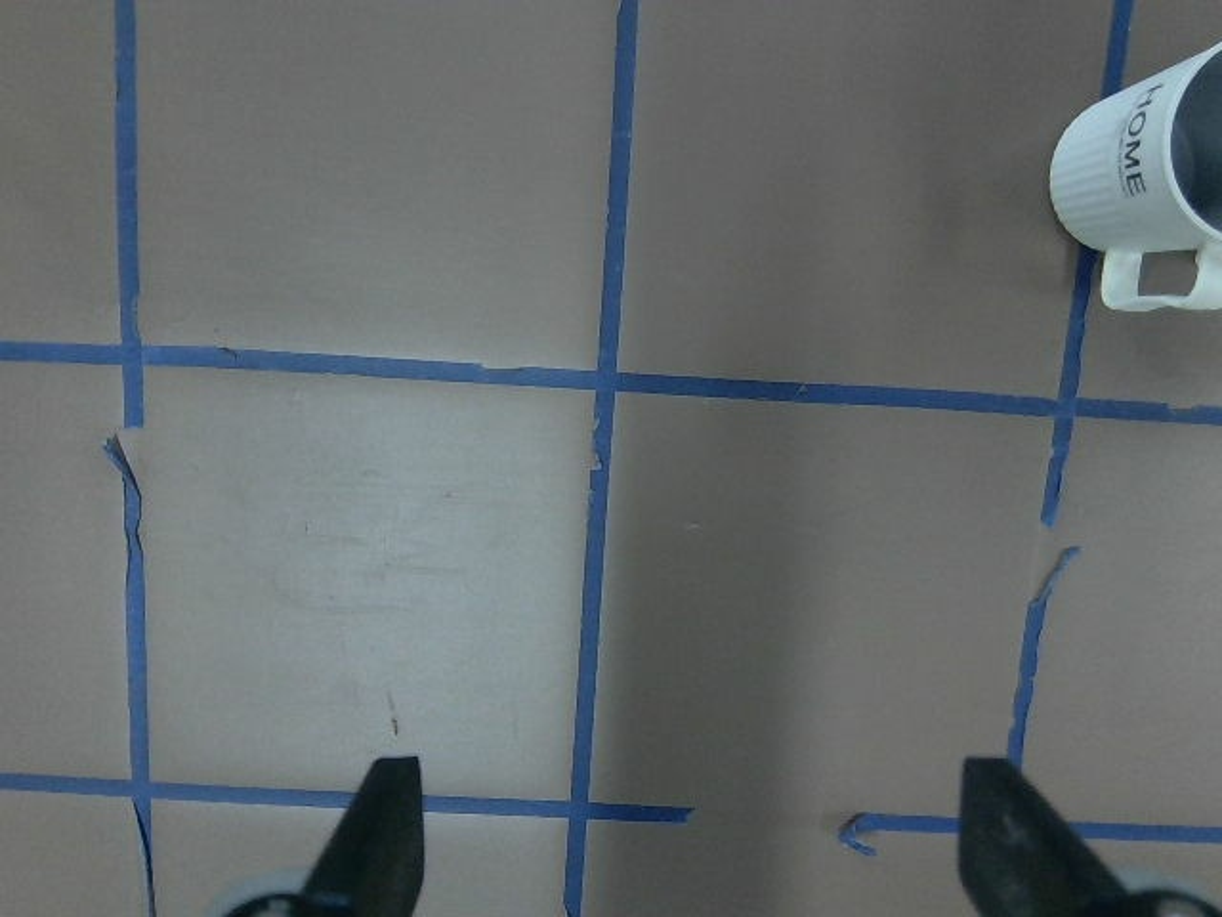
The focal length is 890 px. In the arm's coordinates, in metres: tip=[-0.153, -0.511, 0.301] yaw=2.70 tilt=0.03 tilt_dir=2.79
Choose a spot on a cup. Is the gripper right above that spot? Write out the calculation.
Cup: pixel (1135, 180)
Going straight down, the gripper lands at: (627, 507)
Gap right in the picture ~ 0.214 m
Gap up in the picture ~ 0.149 m
Picture right, in the arm's axes = (cos(yaw), sin(yaw)) = (cos(2.70), sin(2.70)) = (-0.904, 0.427)
Picture up, in the arm's axes = (-sin(yaw), cos(yaw)) = (-0.427, -0.904)
Move = gap right * picture right + gap up * picture up = 0.214 * (-0.904, 0.427) + 0.149 * (-0.427, -0.904) = (-0.257, -0.043) m
New position = tip + move = (-0.153, -0.511) + (-0.257, -0.043) = (-0.410, -0.554) m
Distance to move = sqrt((-0.257)**2 + (-0.043)**2) = 0.261 m
Lined up (within 0.02 m)? 0.261 >= 0.02, so no
